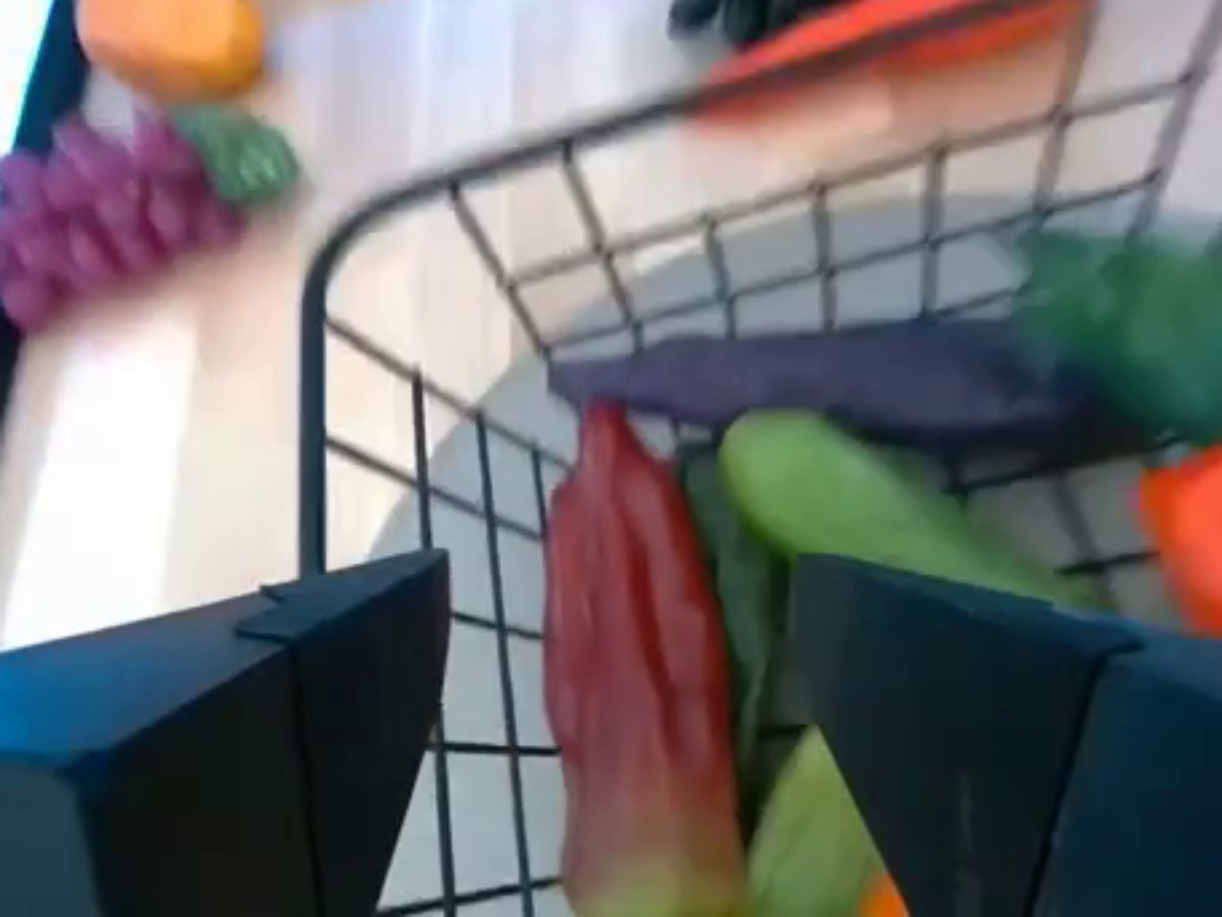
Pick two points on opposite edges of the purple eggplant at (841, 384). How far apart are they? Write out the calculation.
Real size ≈ 13.2 cm
Endpoints: (552, 384), (1089, 384)
Size in pixels = 1089 − 552 = 537 px
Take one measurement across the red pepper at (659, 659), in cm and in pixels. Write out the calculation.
Real size ≈ 4.2 cm
Endpoints: (546, 668), (725, 654)
Size in pixels = √((725 − 546)² + (668 − 654)²) = 180 px
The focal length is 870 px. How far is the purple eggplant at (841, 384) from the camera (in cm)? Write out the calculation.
Distance = focal length × real size / size in pixels = 870 × 13.2 / 537 = 21.4 cm
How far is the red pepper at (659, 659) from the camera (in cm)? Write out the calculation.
Distance = focal length × real size / size in pixels = 870 × 4.2 / 180 = 20.3 cm
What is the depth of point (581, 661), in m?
0.197
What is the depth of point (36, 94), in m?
0.437
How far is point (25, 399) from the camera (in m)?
0.387
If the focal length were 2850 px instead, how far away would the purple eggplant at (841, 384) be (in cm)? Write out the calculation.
Distance = focal length × real size / size in pixels = 2850 × 13.2 / 537 = 70.1 cm
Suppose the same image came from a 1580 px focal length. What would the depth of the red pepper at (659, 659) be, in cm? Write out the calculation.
Distance = focal length × real size / size in pixels = 1580 × 4.2 / 180 = 36.9 cm
